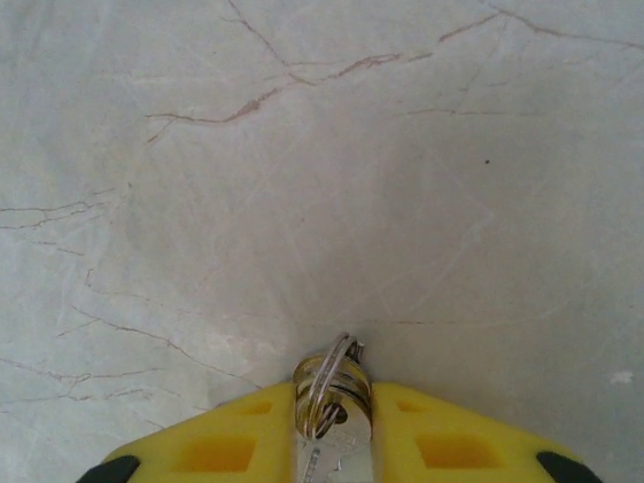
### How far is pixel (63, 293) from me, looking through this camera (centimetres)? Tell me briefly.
11.1 centimetres or so.

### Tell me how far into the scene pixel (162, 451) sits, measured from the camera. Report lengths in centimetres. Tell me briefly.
6.6 centimetres, roughly.

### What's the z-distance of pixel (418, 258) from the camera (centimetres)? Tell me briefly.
Depth: 8.3 centimetres.

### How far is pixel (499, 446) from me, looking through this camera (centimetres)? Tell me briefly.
The depth is 6.5 centimetres.

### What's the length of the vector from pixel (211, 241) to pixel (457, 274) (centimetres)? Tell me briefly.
Best guess: 5.0 centimetres.

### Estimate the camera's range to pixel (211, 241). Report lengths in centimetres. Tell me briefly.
It's 9.5 centimetres away.

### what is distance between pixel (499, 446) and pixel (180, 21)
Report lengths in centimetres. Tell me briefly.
Somewhere around 9.2 centimetres.

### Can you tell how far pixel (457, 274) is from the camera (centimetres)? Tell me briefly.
8.1 centimetres or so.

